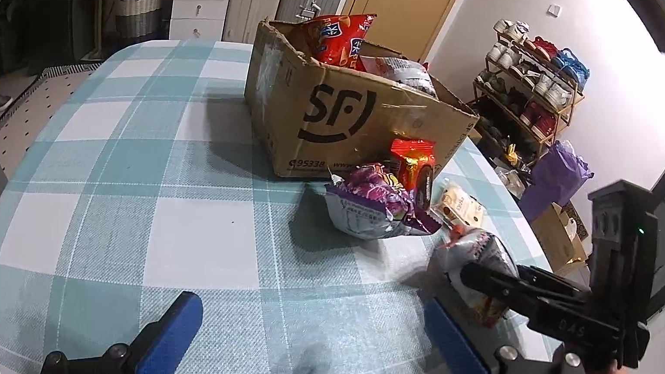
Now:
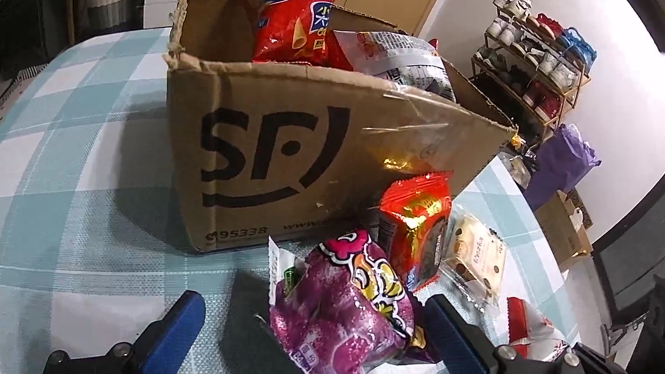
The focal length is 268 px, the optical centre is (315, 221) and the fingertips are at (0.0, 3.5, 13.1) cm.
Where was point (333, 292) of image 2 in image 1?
[367, 176]
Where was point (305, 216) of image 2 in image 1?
[346, 158]
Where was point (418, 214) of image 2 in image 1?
[413, 158]
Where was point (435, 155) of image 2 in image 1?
[422, 127]
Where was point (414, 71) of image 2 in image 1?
[411, 82]
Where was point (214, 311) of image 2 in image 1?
[287, 212]
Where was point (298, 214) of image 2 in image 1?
[343, 156]
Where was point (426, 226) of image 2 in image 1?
[418, 165]
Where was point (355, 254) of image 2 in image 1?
[376, 167]
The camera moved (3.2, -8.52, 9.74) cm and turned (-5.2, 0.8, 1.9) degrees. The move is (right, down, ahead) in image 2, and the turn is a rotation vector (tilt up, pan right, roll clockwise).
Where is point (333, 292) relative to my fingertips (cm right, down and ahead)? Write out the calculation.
In image 1: (367, 176)
Lens distortion: small
Corrected for the turn = (367, 176) rotated by (5.2, -0.8, -1.9) degrees = (362, 149)
Shift in y = 149 − 292 = -143 px
Pixels from centre = 149 − 221 = -72 px
Depth = (focal length × move down − pixels from centre × move ahead) ÷ shift = (268 × (-8.52) − (-72) × 9.74) ÷ (-143) = (-2283.36 − (-701.28)) ÷ (-143) = -1582.08 ÷ (-143) = 11.1 cm
Right of the camera = (x − centre x) × depth ÷ focal length = (333 − 315) × 11.1 ÷ 268 = 0.7 cm
Down from the camera = (y − centre y) × depth ÷ focal length = (292 − 221) × 11.1 ÷ 268 = 2.9 cm
Offset = (right, down, depth) − fingertips = (0.7, 2.9, 11.1) − (0.0, 3.5, 13.1) = (0.7, -0.6, -2.0) cm
Between the fingers? maybe
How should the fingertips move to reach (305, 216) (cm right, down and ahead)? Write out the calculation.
In image 1: (346, 158)
Lens distortion: small
Corrected for the turn = (346, 158) rotated by (5.2, -0.8, -1.9) degrees = (340, 131)
Shift in y = 131 − 216 = -85 px
Pixels from centre = 131 − 221 = -90 px
Depth = (focal length × move down − pixels from centre × move ahead) ÷ shift = (268 × (-8.52) − (-90) × 9.74) ÷ (-85) = (-2283.36 − (-876.6)) ÷ (-85) = -1406.76 ÷ (-85) = 16.6 cm
Right of the camera = (x − centre x) × depth ÷ focal length = (305 − 315) × 16.6 ÷ 268 = -0.6 cm
Down from the camera = (y − centre y) × depth ÷ focal length = (216 − 221) × 16.6 ÷ 268 = -0.3 cm
Offset = (right, down, depth) − fingertips = (-0.6, -0.3, 16.6) − (0.0, 3.5, 13.1) = (-0.6, -3.8, 3.5) cm
Between the fingers? no
